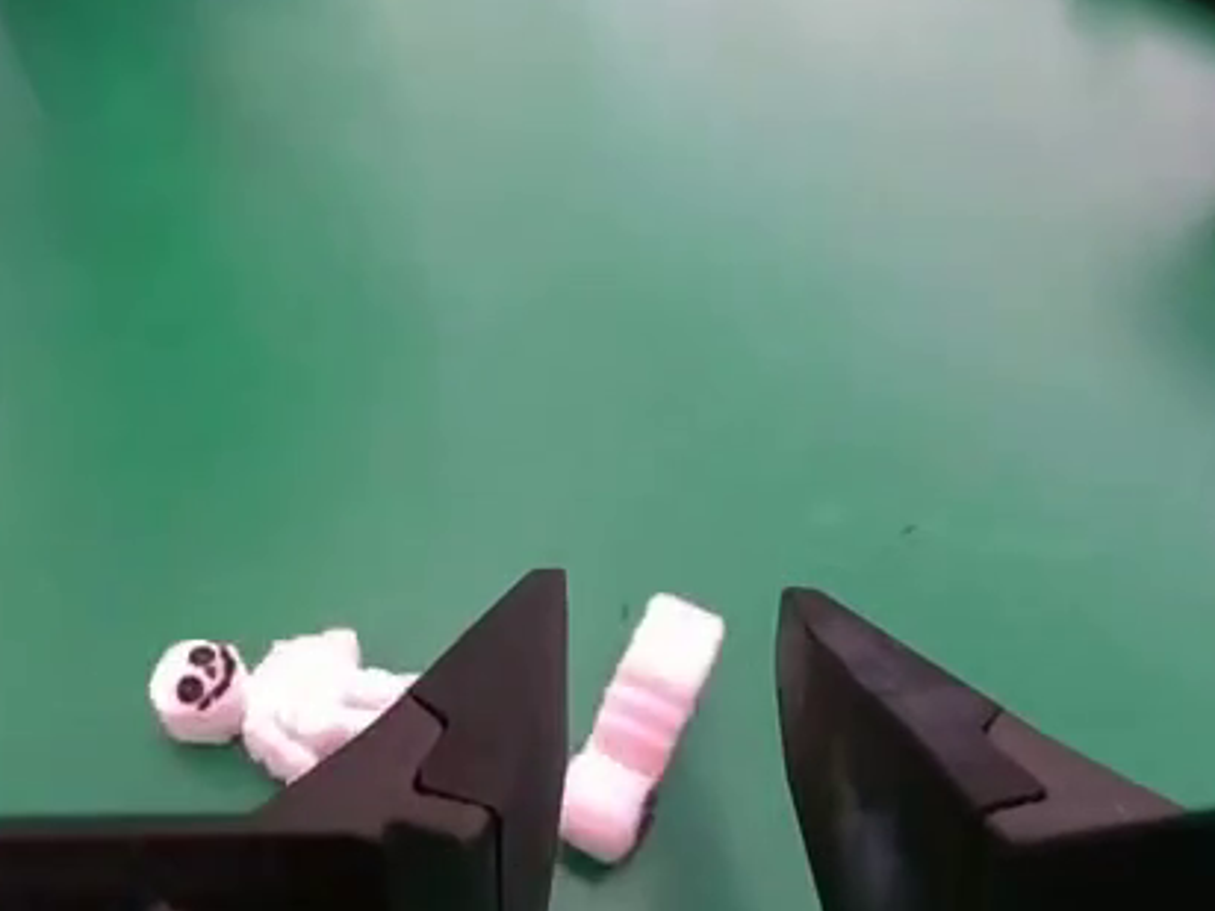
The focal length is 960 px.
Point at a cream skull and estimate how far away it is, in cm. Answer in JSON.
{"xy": [199, 682], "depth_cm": 12.4}
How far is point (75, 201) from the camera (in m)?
0.22
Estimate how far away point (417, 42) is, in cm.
29.0
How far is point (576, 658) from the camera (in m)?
0.14
